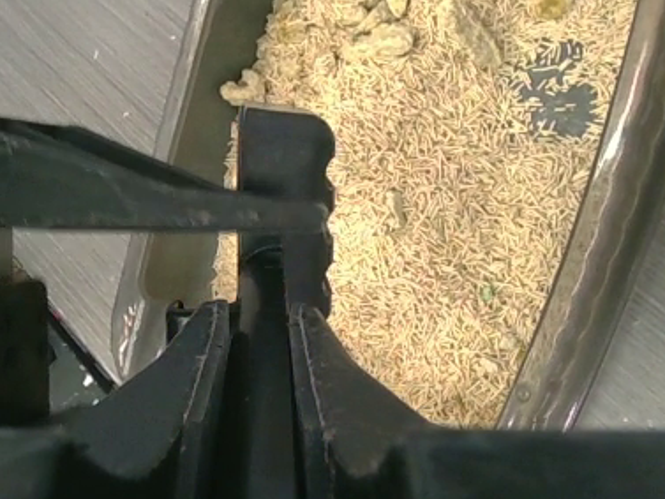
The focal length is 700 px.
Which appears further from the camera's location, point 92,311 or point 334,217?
point 92,311

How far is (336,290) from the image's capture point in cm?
41.9

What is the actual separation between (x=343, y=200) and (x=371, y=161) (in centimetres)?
2.8

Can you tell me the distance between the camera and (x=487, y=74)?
0.40 metres

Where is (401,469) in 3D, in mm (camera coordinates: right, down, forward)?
(4, 12, 39)

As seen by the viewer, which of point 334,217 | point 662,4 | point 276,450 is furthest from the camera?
point 334,217

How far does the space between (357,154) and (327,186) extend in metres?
0.23

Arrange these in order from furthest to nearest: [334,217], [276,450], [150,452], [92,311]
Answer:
[92,311] → [334,217] → [276,450] → [150,452]

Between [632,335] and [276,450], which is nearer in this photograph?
[276,450]

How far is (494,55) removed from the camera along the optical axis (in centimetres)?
38.6

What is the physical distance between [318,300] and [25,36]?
47.6 centimetres

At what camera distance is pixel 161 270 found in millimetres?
408

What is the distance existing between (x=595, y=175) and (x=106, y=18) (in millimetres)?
375

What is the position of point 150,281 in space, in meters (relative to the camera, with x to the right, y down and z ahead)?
(-0.106, 0.018, 0.397)

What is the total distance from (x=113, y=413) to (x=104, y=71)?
46.7cm

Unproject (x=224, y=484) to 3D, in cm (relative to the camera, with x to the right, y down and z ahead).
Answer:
(-1.5, 3.2, 9.3)

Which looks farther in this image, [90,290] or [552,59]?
[90,290]

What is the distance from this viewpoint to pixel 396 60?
1.292 ft

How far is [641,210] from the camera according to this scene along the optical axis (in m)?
0.30

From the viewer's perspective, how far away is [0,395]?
163mm

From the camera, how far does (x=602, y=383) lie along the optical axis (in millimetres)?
384

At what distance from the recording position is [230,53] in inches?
16.37

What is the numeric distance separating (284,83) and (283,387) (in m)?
0.34
